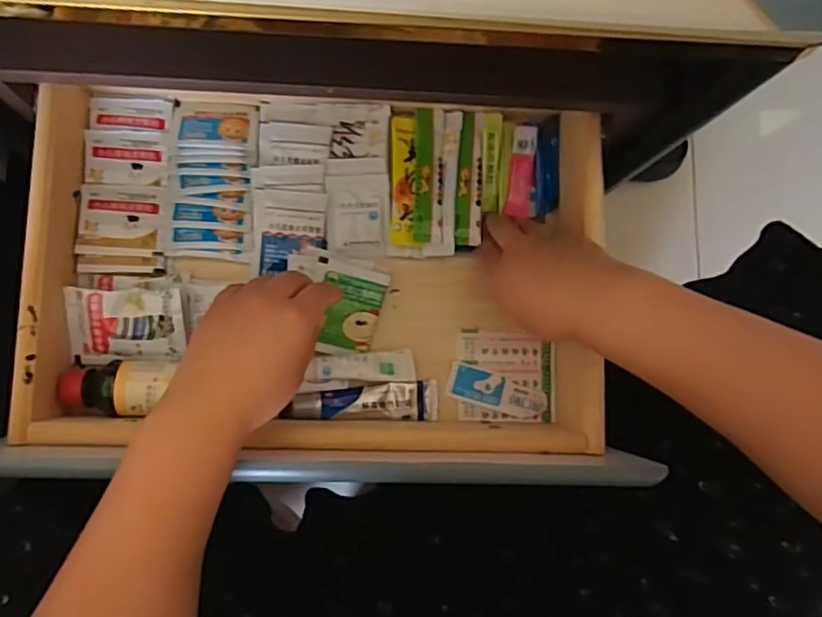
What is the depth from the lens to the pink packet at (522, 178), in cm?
50.9
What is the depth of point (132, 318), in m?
0.47
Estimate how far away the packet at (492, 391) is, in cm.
49.7
